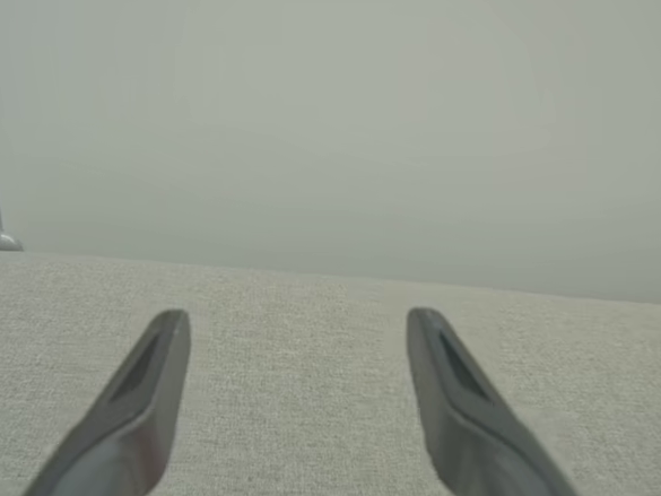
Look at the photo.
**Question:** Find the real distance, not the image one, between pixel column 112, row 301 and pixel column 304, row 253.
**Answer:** Around 35.8 cm

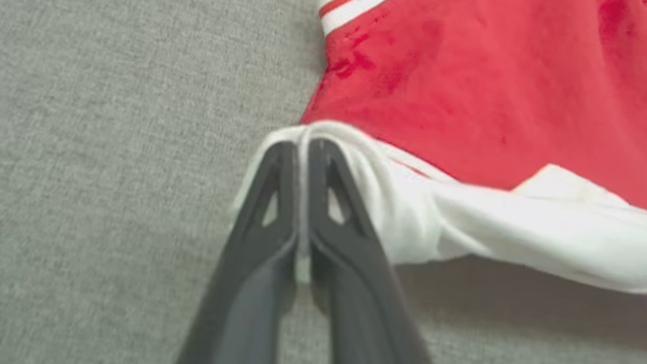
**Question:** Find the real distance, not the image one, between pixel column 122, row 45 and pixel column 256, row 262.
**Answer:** Around 12.9 cm

